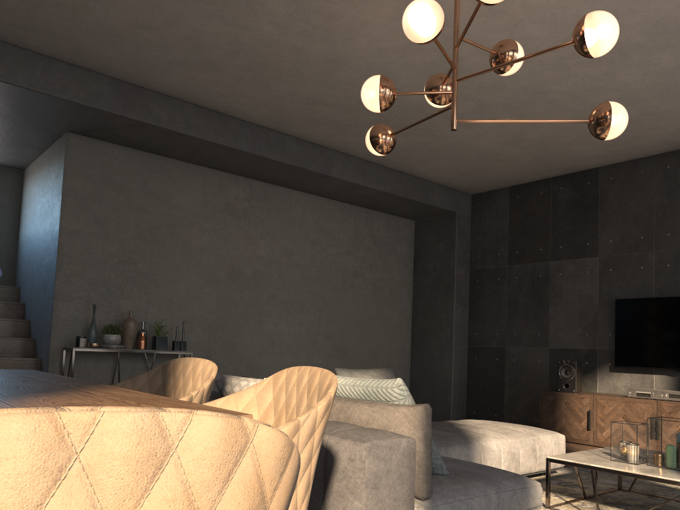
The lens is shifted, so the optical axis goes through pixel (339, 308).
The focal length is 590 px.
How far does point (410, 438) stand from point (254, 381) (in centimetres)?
108

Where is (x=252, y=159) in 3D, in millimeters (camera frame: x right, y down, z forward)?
(-874, -1491, 5868)

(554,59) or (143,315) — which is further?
(143,315)

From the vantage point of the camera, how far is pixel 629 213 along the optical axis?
6.26 meters

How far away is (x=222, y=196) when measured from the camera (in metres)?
6.30

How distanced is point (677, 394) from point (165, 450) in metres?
5.90

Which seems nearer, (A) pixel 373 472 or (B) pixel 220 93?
(A) pixel 373 472

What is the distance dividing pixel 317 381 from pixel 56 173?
496cm

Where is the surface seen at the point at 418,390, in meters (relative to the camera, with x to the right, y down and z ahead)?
(1.06, 1.11, 7.96)

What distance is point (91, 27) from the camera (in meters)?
4.09

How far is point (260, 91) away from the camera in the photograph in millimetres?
4998

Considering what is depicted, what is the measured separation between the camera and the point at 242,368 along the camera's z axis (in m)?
6.39

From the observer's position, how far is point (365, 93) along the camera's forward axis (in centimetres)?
308

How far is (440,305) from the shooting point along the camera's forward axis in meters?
7.77

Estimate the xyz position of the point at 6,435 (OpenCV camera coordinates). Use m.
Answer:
(-0.20, 0.07, 0.35)

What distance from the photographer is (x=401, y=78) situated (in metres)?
4.65

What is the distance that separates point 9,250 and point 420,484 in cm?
595

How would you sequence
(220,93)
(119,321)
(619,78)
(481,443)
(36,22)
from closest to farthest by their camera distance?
(481,443)
(36,22)
(619,78)
(220,93)
(119,321)

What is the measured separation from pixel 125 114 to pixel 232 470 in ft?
16.7

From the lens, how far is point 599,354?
638 centimetres

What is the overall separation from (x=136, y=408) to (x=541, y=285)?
23.2 feet

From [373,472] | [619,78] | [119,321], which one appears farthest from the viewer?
[119,321]

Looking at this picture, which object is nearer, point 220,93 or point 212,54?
point 212,54
